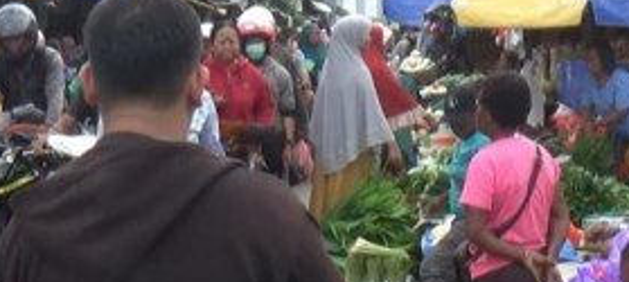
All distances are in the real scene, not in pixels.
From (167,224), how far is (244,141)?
4.87 m

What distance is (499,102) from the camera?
451cm

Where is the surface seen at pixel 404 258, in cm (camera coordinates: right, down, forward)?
(47, 62, 634)

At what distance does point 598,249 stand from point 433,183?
7.09 feet

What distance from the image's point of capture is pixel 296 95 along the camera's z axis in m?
7.30

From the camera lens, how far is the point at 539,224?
4491 millimetres

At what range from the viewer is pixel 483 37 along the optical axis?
12702 millimetres

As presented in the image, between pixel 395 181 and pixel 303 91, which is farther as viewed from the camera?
pixel 303 91

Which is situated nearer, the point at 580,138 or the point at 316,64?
the point at 580,138

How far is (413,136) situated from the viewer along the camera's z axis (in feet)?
29.6

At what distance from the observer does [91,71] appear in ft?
6.36

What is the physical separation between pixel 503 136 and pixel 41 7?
14263mm

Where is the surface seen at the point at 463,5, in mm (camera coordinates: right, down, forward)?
(1070, -980, 8648)

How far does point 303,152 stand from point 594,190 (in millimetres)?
1703

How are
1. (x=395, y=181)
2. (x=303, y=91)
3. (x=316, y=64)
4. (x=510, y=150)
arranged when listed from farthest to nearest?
(x=316, y=64) > (x=303, y=91) > (x=395, y=181) > (x=510, y=150)

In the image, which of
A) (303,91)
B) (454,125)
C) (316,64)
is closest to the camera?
(454,125)

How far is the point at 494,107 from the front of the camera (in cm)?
453

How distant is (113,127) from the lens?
1.90 metres

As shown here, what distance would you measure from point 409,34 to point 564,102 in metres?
18.4

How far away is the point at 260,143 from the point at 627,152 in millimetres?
2871

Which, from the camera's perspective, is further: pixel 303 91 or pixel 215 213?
pixel 303 91

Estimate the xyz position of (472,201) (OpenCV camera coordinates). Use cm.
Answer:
(58, 22, 442)

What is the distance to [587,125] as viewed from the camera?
27.2ft
